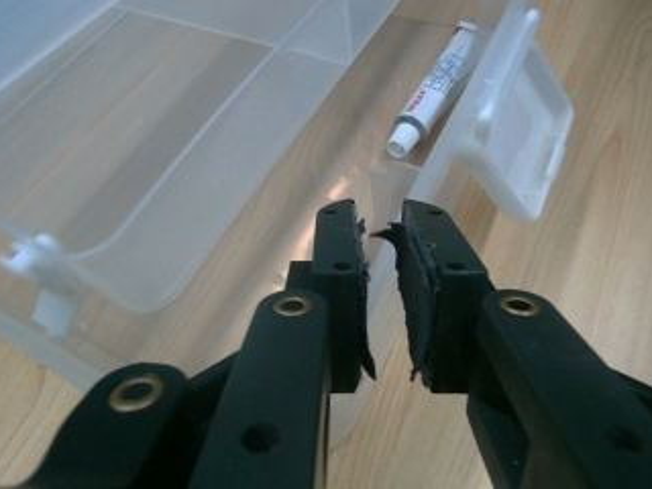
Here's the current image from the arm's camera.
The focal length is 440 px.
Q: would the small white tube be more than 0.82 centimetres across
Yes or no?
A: yes
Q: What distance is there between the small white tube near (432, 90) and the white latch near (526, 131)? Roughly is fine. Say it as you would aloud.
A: nine centimetres
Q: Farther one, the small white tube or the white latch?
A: the small white tube
